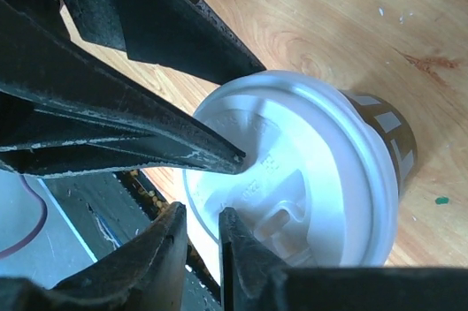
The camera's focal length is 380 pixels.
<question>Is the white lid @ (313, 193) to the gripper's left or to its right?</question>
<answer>Right</answer>
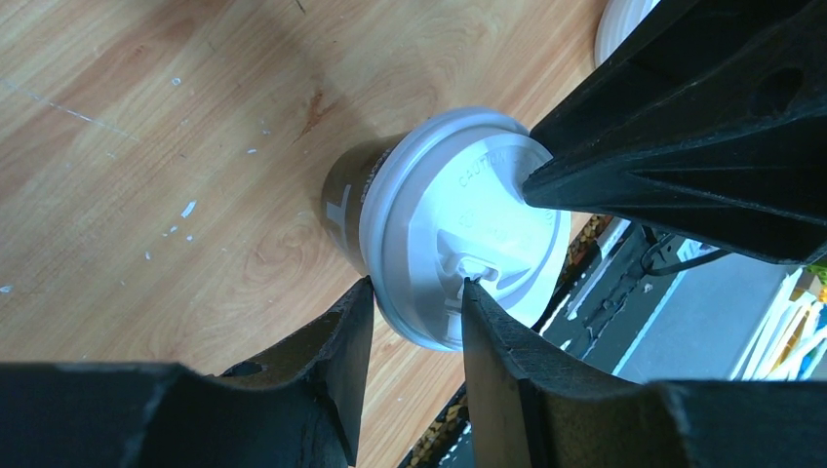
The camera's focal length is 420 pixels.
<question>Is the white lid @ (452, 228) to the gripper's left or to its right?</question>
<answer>Right</answer>
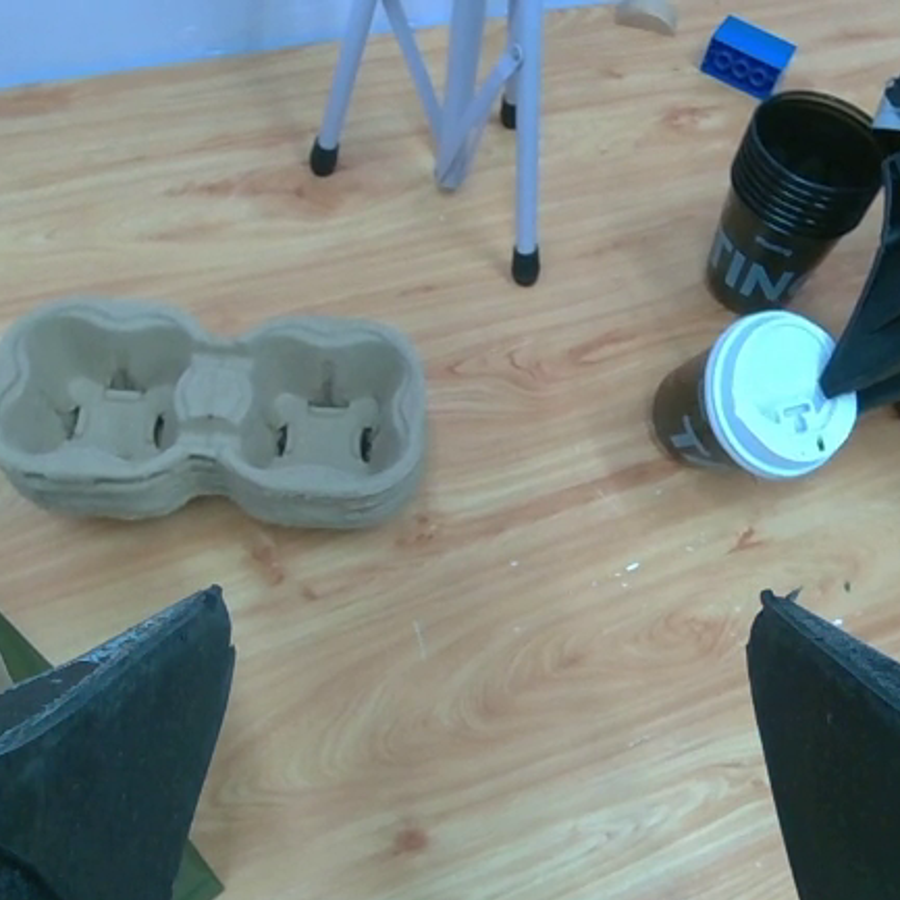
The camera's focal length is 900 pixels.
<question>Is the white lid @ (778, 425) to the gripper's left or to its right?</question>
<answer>Right</answer>
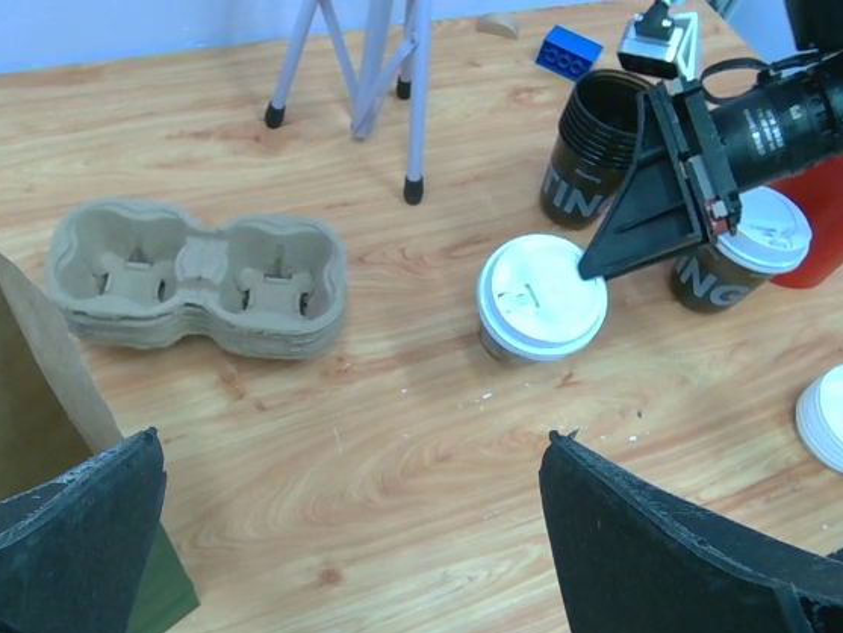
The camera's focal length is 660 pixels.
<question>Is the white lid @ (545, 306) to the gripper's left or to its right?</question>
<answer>Right</answer>
